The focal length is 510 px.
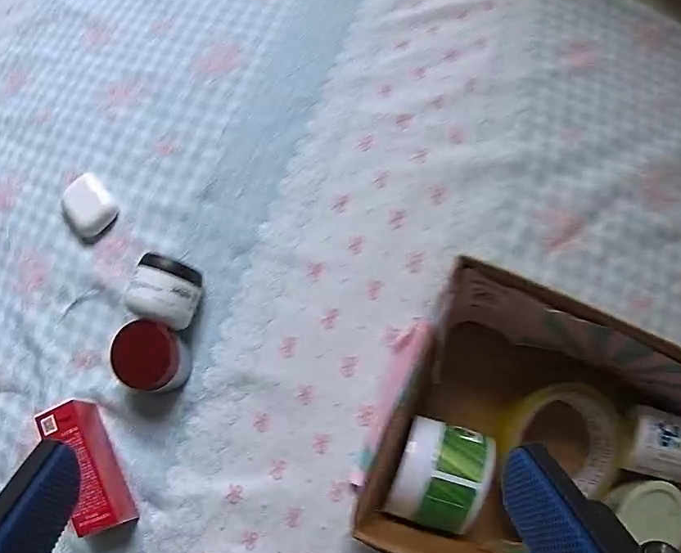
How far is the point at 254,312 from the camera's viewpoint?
38.8cm

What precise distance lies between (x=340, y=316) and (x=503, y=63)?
0.29 metres

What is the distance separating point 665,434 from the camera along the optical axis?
0.29 metres

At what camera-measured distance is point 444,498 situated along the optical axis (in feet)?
0.90

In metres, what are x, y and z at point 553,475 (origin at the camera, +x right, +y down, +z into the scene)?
(0.048, 0.042, 0.097)

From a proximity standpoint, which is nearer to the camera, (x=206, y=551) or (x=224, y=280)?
(x=206, y=551)

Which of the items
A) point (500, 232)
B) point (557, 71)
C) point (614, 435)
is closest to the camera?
point (614, 435)

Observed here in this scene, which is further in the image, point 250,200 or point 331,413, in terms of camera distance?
point 250,200

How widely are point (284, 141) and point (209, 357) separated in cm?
19.6

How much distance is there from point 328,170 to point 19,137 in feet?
1.11

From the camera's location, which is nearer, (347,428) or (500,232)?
(347,428)

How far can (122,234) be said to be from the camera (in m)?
0.41

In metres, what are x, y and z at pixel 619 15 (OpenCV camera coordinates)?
(0.321, -0.295, 0.447)

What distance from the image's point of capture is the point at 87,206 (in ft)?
1.32

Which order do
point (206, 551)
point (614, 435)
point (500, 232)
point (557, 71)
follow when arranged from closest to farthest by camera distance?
point (614, 435) → point (206, 551) → point (500, 232) → point (557, 71)

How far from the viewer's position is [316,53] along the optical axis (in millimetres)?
452

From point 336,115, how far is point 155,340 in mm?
246

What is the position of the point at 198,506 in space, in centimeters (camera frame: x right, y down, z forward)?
(-10.6, 17.5, 34.3)

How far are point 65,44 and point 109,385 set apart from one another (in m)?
0.40

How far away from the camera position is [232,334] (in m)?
0.38

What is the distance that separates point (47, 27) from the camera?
491 millimetres

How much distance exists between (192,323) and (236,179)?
0.13 meters

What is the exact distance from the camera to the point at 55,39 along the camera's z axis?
1.587ft
